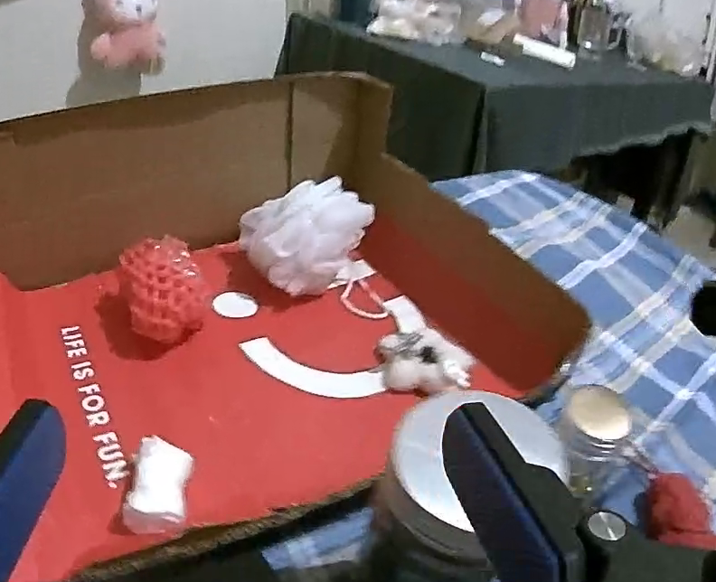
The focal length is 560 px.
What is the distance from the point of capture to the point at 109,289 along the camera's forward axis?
15.28 inches

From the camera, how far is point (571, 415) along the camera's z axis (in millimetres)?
250

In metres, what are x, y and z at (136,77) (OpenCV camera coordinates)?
(-0.502, -0.501, 1.158)

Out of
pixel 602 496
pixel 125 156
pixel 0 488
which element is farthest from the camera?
pixel 125 156

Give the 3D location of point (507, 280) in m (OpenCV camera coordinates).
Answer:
(0.103, -0.006, 0.375)

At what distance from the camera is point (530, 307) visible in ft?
1.186

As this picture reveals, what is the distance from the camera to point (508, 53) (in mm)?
1114

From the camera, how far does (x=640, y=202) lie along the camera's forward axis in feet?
5.815

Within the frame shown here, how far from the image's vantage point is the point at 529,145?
1009mm

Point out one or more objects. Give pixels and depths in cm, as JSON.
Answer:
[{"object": "cardboard box", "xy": [480, 261], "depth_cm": 39.3}]

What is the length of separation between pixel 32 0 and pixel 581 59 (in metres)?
1.306

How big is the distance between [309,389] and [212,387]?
5.9 centimetres

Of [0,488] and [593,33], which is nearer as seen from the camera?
[0,488]

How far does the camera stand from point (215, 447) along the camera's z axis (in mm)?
291

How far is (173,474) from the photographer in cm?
25.3

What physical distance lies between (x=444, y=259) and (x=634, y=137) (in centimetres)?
113.9

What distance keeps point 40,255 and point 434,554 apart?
1.137ft
